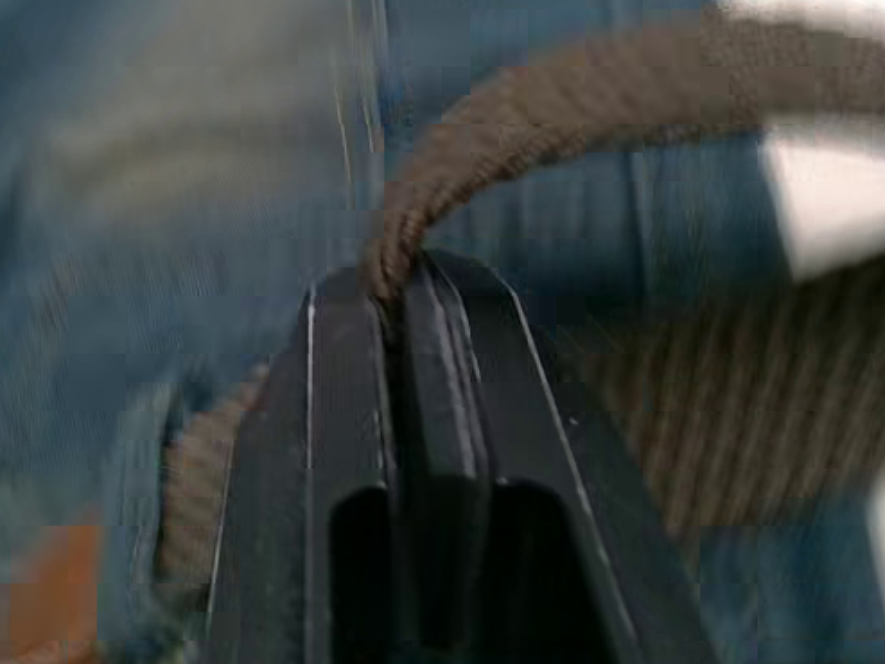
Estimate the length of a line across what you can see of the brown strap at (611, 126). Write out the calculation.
True size ≈ 5.4 cm
Endpoints: (385, 201), (878, 39)
Size in the image = sqrt((878 - 385)^2 + (201 - 39)^2) = 519 px
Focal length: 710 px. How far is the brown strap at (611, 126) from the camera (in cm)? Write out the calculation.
Depth = focal length * true size / size in the image = 710 * 5.4 / 519 = 7.4 cm
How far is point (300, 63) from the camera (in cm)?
20.3
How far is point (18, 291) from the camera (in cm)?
19.2
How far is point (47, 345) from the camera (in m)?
0.178
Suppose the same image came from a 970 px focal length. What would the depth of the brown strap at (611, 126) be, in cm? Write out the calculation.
Depth = focal length * true size / size in the image = 970 * 5.4 / 519 = 10.1 cm
